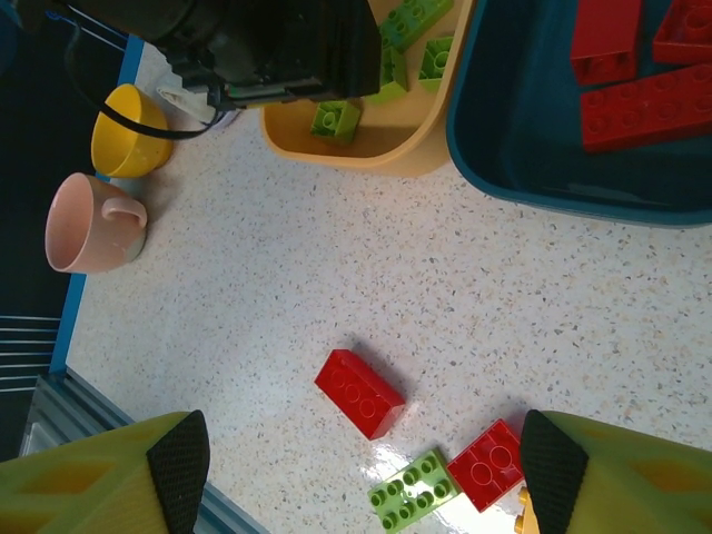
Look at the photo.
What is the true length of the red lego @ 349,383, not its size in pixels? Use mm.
About 67mm
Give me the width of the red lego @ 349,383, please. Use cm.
About 3.5cm
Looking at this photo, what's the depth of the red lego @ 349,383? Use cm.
About 31.7cm
